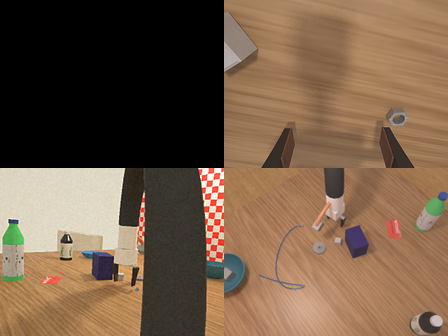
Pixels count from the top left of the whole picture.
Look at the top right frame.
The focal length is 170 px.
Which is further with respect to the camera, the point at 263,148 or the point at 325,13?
the point at 263,148

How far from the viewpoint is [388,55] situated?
111 mm

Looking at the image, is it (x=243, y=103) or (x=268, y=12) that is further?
(x=243, y=103)

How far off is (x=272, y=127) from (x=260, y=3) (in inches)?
3.58

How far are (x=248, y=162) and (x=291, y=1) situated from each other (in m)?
0.146

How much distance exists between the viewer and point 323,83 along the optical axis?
0.121m

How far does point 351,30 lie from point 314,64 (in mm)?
32

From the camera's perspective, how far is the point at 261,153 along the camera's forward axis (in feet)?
0.508

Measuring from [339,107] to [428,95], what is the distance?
6.5cm

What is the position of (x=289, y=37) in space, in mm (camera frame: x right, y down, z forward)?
(-28, -28, 105)

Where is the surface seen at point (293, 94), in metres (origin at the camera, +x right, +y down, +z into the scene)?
(-0.030, 0.007, 0.125)

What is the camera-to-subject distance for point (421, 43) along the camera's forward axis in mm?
107

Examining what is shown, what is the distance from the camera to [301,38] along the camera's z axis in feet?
0.346

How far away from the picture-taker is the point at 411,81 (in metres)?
0.120

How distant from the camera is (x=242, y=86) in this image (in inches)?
4.76

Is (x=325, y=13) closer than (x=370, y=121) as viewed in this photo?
Yes

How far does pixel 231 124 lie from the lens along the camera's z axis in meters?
0.138
